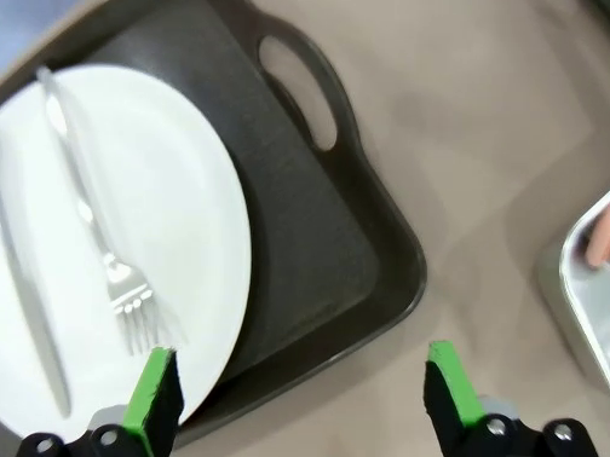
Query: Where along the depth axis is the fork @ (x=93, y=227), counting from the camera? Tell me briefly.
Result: Roughly 25.6cm from the viewpoint.
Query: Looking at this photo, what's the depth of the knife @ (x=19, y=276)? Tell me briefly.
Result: The knife @ (x=19, y=276) sits about 26.0cm away.
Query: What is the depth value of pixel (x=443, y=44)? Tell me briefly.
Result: 26.5cm or so.
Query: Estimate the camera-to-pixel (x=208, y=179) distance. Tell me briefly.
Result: Its depth is about 24.5cm.
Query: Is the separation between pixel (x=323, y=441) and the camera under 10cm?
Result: No
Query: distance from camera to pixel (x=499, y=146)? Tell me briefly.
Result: I'd say 25.4cm.
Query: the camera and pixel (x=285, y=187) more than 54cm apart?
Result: No
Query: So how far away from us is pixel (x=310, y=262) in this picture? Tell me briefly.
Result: 25.5cm, roughly.
